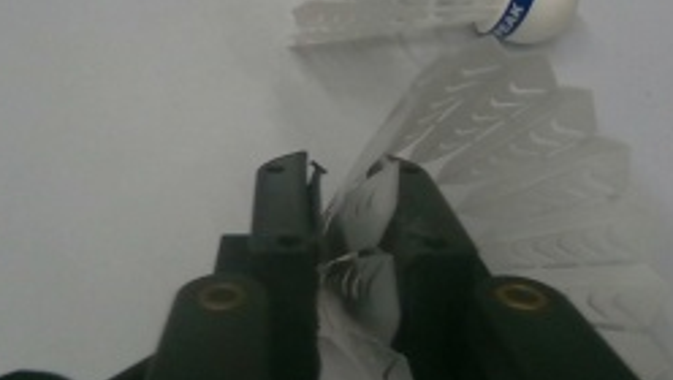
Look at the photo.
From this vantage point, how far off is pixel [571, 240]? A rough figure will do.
14 centimeters
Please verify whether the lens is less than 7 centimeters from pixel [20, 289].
No
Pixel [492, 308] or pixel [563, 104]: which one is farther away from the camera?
Pixel [563, 104]
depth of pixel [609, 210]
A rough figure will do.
14 centimeters
